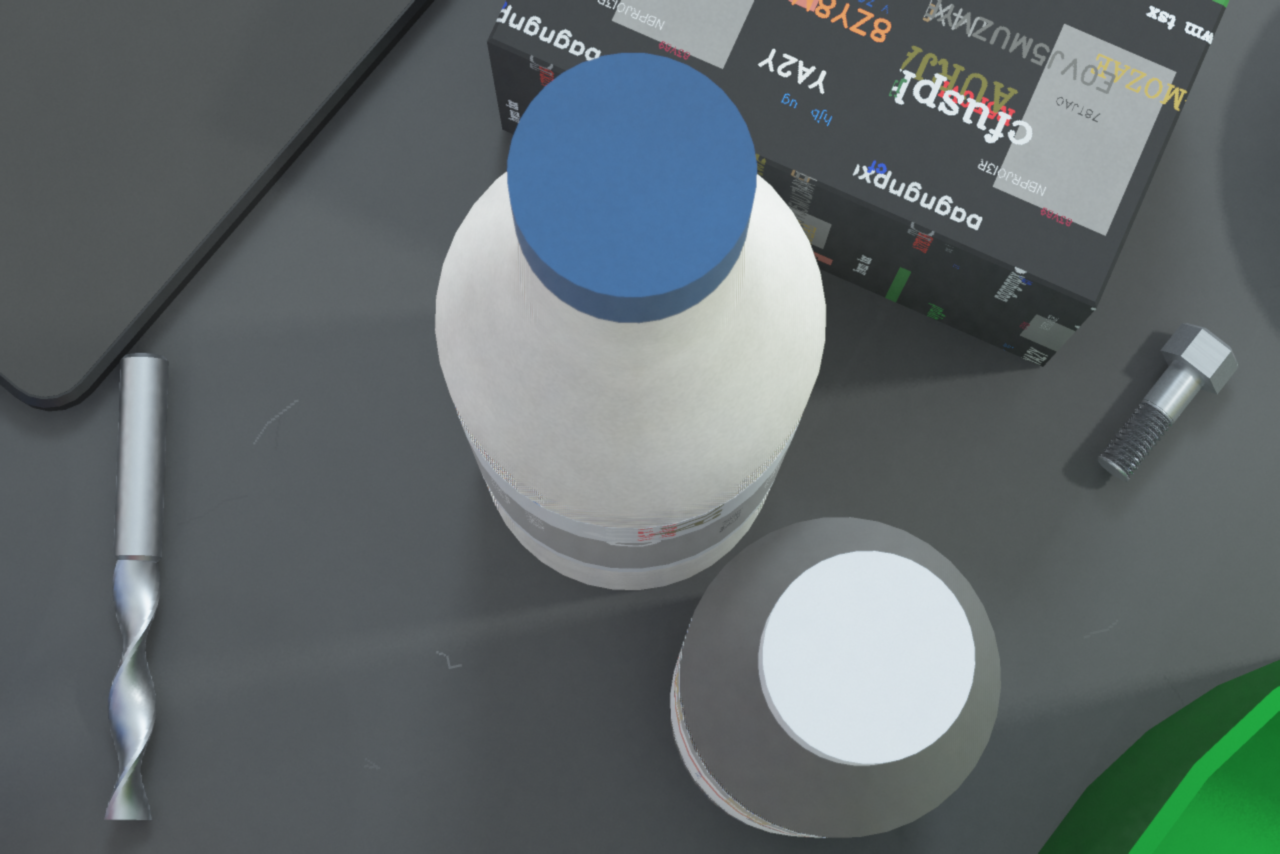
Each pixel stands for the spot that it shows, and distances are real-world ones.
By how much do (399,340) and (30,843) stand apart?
0.409ft

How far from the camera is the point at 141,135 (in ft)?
1.819

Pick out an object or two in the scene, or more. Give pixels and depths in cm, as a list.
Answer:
- bolt [1170, 395]: 54.6 cm

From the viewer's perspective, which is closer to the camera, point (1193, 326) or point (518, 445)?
point (518, 445)

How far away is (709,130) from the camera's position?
32.6 cm

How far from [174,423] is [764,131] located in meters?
0.141

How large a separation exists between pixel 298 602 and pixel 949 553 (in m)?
0.132

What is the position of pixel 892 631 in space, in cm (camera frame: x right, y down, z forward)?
(3.6, 2.9, 38.5)

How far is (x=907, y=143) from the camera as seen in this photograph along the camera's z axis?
0.496 meters

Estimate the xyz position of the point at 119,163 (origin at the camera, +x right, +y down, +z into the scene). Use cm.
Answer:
(-10.6, -5.4, 55.3)

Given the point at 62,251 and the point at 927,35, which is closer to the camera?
the point at 927,35

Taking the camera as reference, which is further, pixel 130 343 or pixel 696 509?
pixel 130 343

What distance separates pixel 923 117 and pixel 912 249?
1.05 inches

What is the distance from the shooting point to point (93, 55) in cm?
55.7

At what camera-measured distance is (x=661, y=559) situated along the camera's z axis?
0.492 metres

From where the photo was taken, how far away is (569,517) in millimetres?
435

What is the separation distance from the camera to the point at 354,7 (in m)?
0.558

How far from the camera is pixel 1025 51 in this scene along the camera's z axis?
0.499 metres
